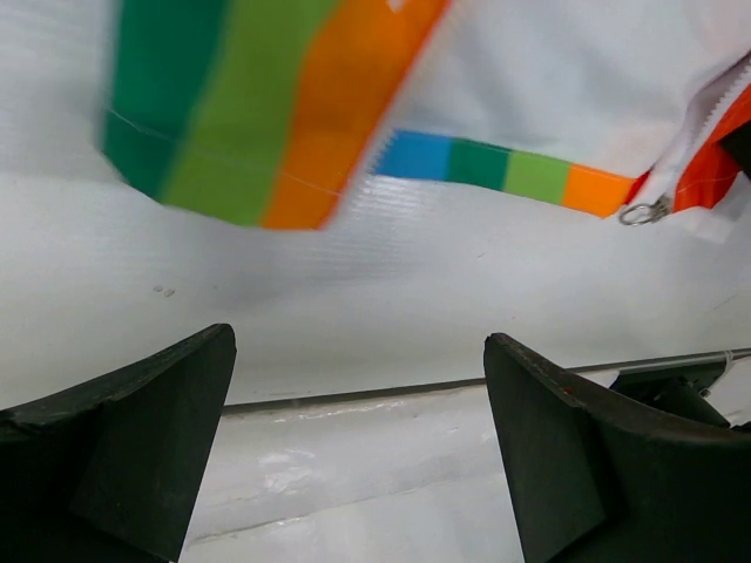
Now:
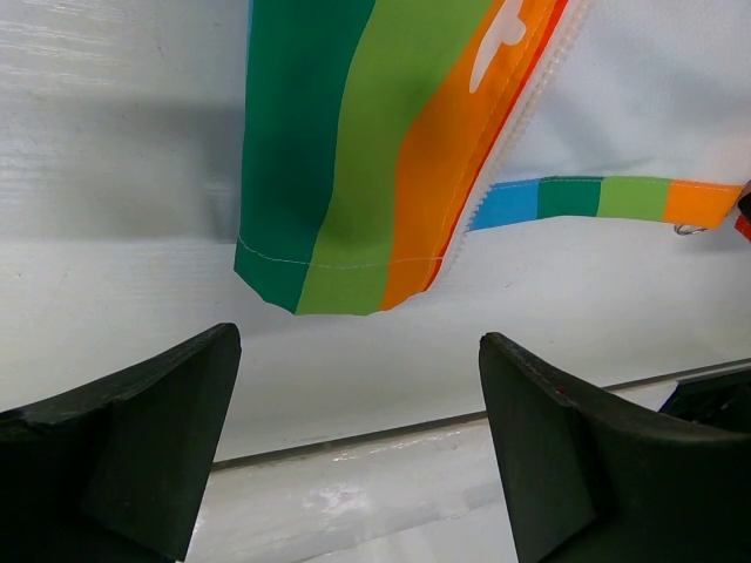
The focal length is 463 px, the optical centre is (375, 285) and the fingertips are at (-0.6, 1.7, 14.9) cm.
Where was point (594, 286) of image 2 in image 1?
[549, 266]
